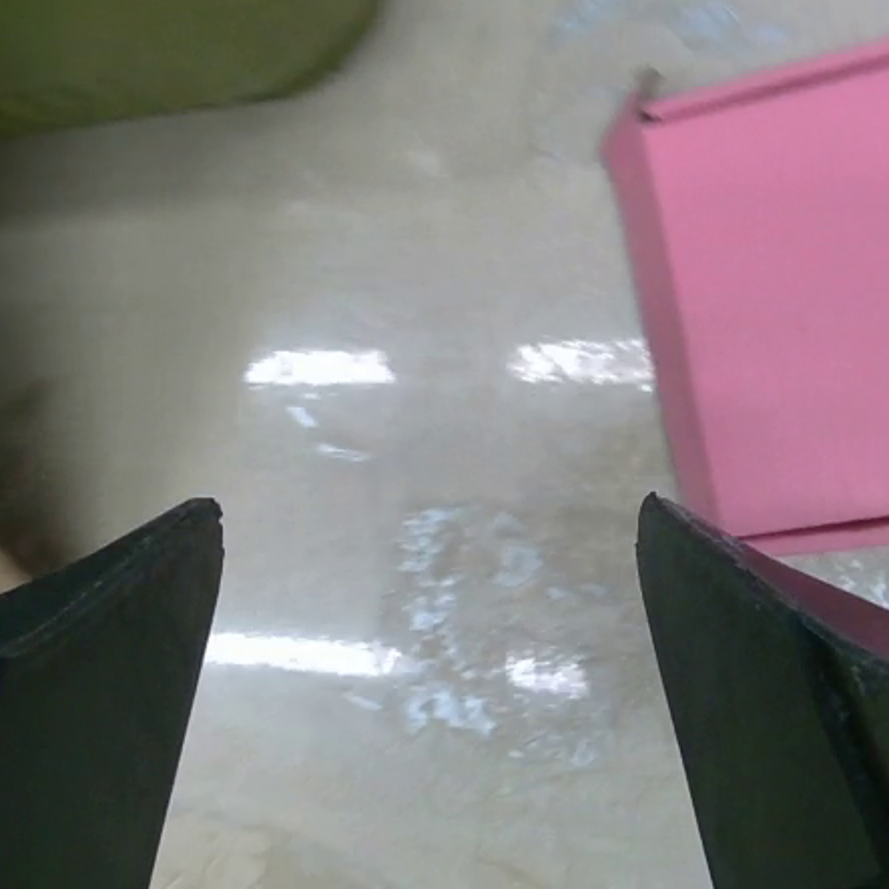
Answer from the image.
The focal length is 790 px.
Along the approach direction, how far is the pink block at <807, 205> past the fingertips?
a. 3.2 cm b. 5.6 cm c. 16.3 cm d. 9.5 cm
d
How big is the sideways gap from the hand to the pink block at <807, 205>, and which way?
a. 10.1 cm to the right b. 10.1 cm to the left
a
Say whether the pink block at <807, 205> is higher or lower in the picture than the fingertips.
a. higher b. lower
a
